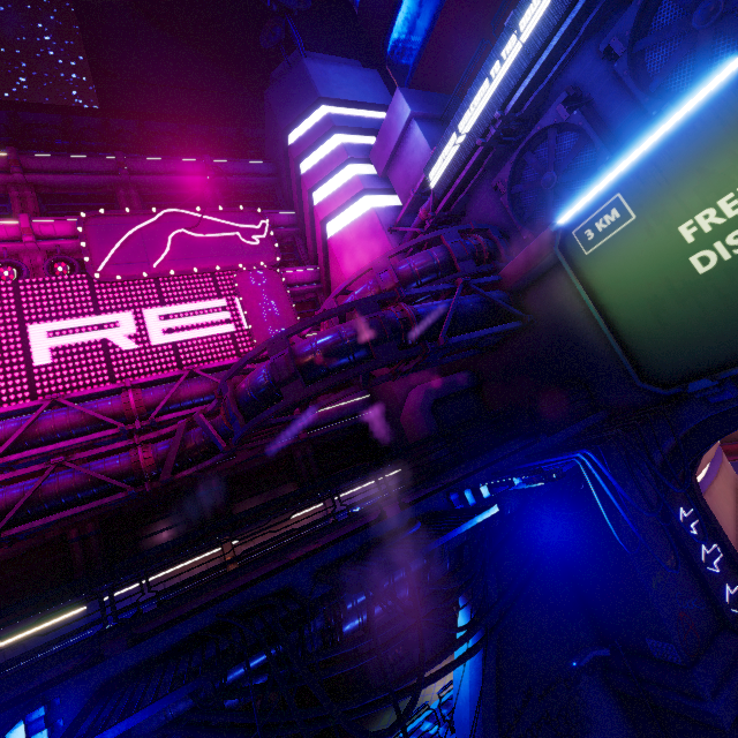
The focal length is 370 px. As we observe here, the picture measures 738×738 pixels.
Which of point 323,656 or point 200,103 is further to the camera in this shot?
point 200,103

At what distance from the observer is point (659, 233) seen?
360 inches

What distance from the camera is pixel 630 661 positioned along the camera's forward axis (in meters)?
13.1

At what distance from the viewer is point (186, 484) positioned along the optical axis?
1792 cm

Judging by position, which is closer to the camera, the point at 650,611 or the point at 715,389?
the point at 715,389

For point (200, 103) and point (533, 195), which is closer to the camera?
point (533, 195)

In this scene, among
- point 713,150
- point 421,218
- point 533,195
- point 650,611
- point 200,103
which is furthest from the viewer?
point 200,103

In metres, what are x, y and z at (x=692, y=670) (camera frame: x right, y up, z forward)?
(10.14, -9.45, 11.56)

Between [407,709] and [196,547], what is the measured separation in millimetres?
14869

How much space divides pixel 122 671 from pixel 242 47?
4962cm

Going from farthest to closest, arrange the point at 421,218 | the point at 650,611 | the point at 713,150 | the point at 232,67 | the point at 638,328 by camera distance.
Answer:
the point at 232,67 > the point at 421,218 > the point at 650,611 > the point at 638,328 > the point at 713,150

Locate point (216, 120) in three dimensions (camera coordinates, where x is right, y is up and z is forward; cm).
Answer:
(-1372, 2231, 3312)

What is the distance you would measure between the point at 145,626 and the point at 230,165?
87.7ft

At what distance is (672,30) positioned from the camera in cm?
1020

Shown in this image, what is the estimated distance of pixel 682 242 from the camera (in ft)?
28.9

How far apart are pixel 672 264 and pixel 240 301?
61.7ft

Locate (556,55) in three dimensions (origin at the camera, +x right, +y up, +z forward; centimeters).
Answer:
(651, 1087, 1281)

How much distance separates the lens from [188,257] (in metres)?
20.7

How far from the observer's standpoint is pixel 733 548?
14.1 m

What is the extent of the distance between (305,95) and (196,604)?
92.5 feet

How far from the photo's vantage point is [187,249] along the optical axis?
20.9m

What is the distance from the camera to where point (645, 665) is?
12.7m

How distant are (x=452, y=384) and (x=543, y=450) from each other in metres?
6.75
